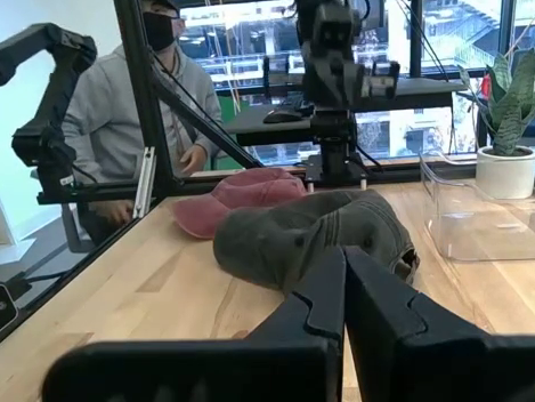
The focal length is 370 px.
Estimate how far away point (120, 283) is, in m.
0.470
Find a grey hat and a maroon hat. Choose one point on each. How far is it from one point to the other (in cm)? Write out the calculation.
Grey hat: at (272, 240), depth ~ 42.1 cm
Maroon hat: at (264, 186), depth ~ 60.5 cm
Offset across the image ~ 7.4 cm
Depth offset = 60.5 - 42.1 = 18.4 cm
Total distance = sqrt(offset across the image**2 + depth offset**2) = sqrt(7.4**2 + 18.4**2) = 19.8 cm
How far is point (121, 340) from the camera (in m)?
0.367
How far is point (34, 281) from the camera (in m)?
0.446
